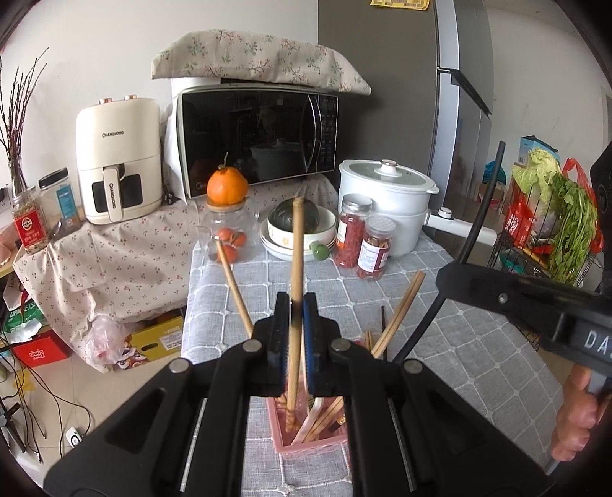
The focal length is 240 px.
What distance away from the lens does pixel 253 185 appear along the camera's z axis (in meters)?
0.62

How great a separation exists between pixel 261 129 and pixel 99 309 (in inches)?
23.90

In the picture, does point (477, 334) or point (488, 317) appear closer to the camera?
point (477, 334)

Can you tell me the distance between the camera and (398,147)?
672 mm

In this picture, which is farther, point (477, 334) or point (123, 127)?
point (123, 127)

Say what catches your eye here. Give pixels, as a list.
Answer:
- pink basket (306, 447)
- upright wooden chopstick (295, 268)

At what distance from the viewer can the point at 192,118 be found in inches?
15.99

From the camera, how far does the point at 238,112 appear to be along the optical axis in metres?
0.46

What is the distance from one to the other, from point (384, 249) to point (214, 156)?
1.328ft

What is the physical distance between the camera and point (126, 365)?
48.7cm

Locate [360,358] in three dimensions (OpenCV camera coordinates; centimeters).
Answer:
(2.2, 3.9, 7.0)

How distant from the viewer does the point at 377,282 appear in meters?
0.44

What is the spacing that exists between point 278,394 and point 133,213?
554 millimetres

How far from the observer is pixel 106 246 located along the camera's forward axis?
422mm

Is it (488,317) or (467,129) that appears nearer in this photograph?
(488,317)

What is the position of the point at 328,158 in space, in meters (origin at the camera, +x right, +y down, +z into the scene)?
(0.098, -0.248, 0.676)

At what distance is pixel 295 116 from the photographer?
54.9cm

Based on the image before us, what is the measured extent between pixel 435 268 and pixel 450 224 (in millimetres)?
111
